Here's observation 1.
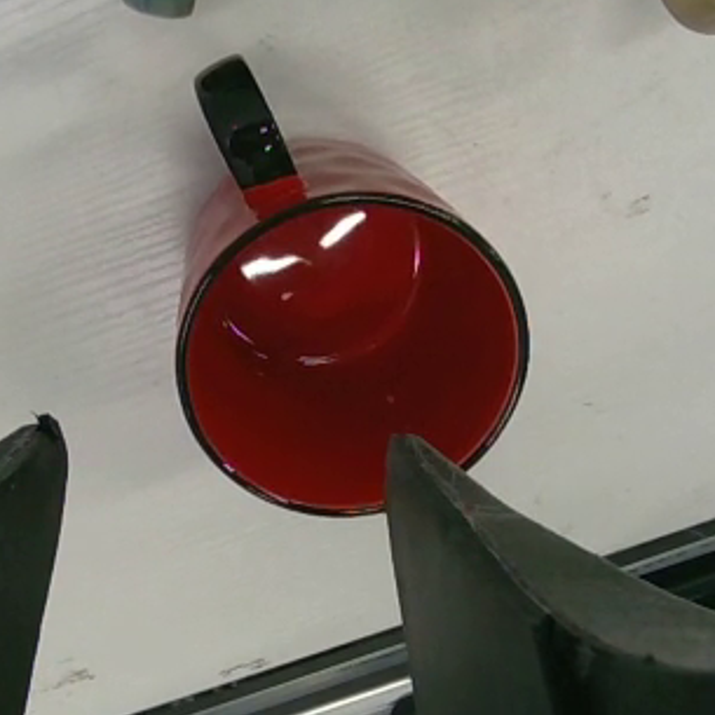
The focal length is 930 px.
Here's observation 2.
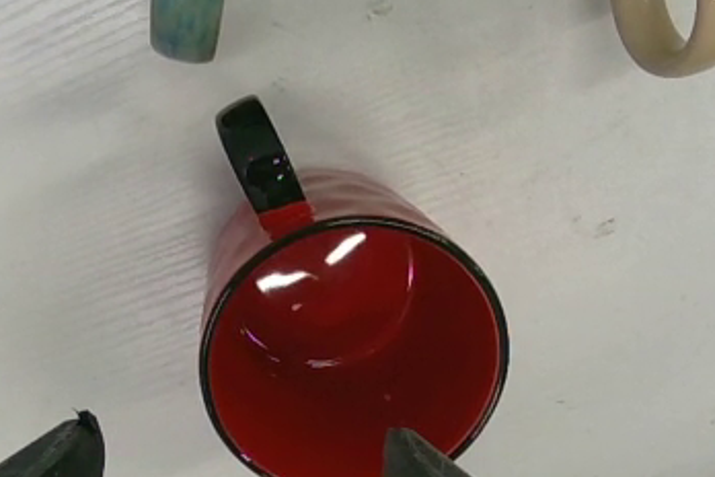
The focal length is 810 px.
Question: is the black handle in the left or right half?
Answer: left

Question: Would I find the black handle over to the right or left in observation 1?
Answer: left

